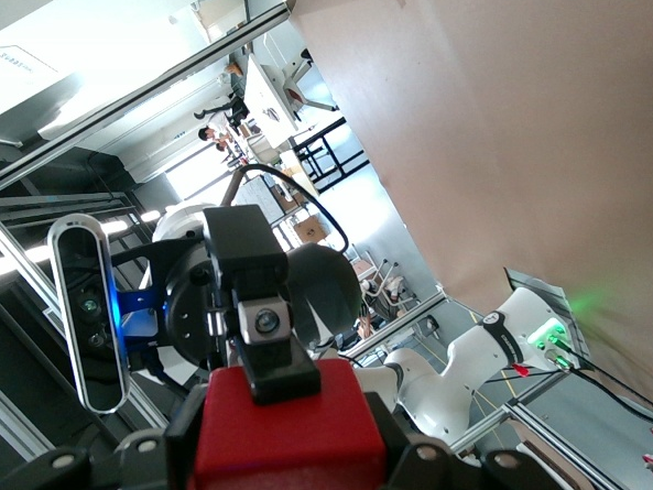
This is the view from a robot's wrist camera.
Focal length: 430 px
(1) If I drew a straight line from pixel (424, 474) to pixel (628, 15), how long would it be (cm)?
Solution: roughly 54.3 cm
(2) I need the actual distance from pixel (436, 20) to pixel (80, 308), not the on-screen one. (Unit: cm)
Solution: Looks like 73.1 cm.
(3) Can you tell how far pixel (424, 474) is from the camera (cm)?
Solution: It's 10.2 cm away.
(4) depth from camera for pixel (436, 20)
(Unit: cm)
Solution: Roughly 74.2 cm.
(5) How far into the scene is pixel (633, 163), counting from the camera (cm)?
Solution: Maybe 54.7 cm.
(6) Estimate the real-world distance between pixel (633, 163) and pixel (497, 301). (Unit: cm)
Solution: About 73.7 cm apart.
